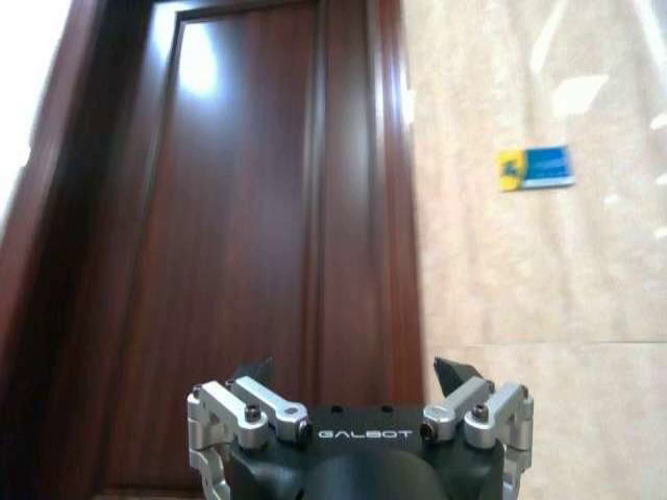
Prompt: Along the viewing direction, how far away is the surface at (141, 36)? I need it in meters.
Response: 0.83 m.

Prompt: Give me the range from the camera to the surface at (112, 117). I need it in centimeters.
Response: 75 cm.

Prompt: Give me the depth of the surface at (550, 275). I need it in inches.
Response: 19 in.

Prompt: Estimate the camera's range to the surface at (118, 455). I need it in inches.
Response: 23 in.

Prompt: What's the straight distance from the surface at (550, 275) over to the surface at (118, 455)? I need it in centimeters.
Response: 73 cm.

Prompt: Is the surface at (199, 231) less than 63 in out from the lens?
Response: Yep.

